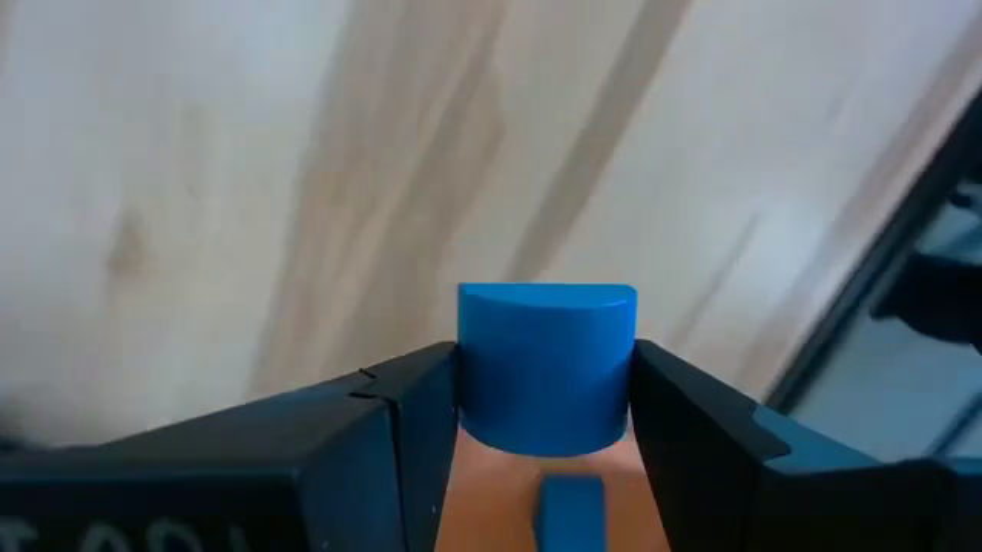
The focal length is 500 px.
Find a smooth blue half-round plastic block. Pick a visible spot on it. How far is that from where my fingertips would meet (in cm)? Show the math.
Where the fingertips would meet: pixel (542, 368), depth ≈ 11.0 cm
Smooth blue half-round plastic block: pixel (547, 365), depth ≈ 9.0 cm
Forward = object depth − fingertip depth = 9.0 − 11.0 = -2.0 cm
Right of the fingertips ≈ -0.1 cm
Down from the fingertips ≈ -0.4 cm
Distance = √(forward² + right² + down²) = √((-2.0)² + (-0.1)² + (-0.4)²) = 2.0 cm
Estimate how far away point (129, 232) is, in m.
0.178
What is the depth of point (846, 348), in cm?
23.9
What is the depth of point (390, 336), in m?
0.205
